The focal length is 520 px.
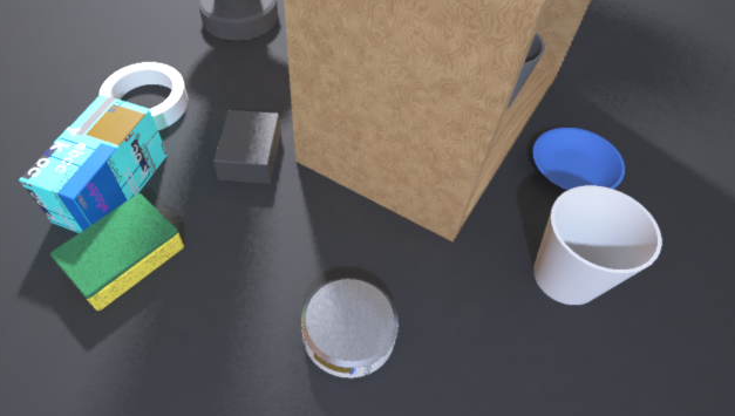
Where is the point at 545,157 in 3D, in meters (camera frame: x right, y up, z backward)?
(0.202, 0.057, -0.616)

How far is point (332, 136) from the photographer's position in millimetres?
529

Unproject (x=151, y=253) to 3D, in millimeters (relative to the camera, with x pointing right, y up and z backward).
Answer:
(-208, -44, -484)

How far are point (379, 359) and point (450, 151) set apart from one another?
0.612ft

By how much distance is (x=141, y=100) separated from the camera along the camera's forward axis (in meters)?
0.64

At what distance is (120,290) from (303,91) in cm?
25.9

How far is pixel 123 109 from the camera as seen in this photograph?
528mm

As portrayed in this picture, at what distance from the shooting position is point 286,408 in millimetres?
434

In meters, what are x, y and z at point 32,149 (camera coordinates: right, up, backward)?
(-0.396, 0.070, -0.583)

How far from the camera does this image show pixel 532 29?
344 millimetres

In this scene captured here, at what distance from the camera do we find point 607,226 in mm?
507

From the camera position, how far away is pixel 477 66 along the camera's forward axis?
0.38 meters

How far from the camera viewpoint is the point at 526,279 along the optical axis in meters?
0.53

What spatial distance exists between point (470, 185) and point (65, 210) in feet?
1.27

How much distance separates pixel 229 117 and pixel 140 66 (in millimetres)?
162

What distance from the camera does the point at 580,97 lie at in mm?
687

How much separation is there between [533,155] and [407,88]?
22.9 cm
